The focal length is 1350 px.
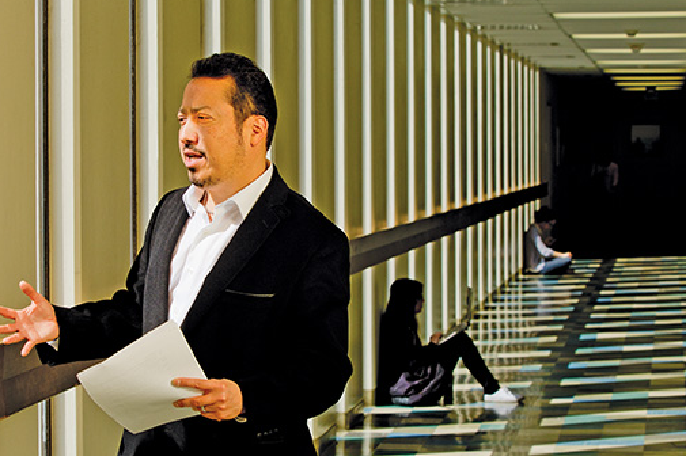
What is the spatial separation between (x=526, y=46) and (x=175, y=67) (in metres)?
12.5

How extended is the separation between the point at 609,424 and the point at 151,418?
254 inches

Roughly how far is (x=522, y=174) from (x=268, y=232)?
739 inches

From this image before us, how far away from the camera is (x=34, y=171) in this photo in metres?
4.32

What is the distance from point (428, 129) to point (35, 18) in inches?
335

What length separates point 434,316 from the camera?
42.2 feet

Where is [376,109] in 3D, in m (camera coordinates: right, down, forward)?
(0.25, -0.88, 9.98)

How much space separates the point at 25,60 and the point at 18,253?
61 centimetres

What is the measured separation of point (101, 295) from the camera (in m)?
4.93

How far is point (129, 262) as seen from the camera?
521cm

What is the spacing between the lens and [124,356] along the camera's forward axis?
2.50 meters

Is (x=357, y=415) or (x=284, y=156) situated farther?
(x=357, y=415)

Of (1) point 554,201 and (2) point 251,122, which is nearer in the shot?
(2) point 251,122

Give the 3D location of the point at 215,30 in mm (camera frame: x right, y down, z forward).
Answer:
(-582, -903, 6118)

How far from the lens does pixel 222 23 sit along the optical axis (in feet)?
20.3

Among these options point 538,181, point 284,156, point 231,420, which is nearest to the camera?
point 231,420

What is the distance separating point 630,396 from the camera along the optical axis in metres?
9.69

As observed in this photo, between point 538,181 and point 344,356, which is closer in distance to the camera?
point 344,356

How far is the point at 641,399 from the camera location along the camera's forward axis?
9.58 metres

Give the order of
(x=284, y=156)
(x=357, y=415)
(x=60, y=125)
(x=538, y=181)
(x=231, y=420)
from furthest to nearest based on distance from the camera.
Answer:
(x=538, y=181), (x=357, y=415), (x=284, y=156), (x=60, y=125), (x=231, y=420)

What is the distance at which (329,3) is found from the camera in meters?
8.48

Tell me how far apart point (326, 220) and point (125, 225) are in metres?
2.38

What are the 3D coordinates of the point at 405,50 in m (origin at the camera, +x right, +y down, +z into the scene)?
(0.52, -1.47, 11.23)
